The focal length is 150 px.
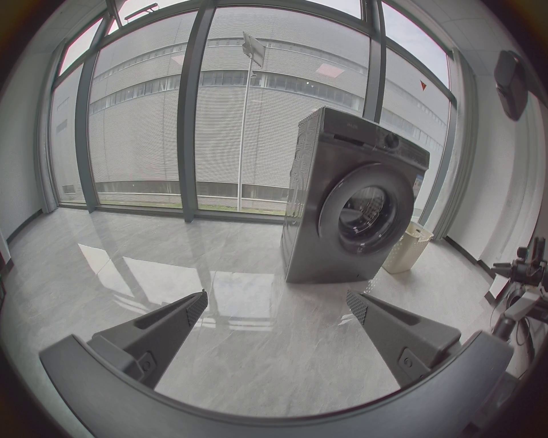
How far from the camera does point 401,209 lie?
582 mm

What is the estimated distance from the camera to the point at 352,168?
488 mm

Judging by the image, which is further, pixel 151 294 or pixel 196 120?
pixel 196 120

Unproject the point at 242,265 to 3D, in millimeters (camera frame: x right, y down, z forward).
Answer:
(-192, 284, 871)

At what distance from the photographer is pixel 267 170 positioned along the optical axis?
122.4cm

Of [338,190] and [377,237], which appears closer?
[338,190]

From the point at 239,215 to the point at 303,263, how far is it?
0.824m

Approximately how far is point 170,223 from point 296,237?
1134mm

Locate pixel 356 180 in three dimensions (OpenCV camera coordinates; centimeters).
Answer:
(30.9, -14.2, 49.9)

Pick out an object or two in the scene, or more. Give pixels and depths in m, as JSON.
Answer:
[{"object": "cream perforated laundry basket", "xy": [406, 256], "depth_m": 0.809}]

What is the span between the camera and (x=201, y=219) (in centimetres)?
128.8

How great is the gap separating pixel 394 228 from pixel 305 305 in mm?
603

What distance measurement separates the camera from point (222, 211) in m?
1.354

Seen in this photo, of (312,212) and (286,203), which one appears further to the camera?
(286,203)

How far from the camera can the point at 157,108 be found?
2.786ft

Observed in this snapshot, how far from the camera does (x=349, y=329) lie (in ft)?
1.810

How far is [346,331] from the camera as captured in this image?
54.2 centimetres

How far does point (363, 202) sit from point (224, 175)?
1072 mm
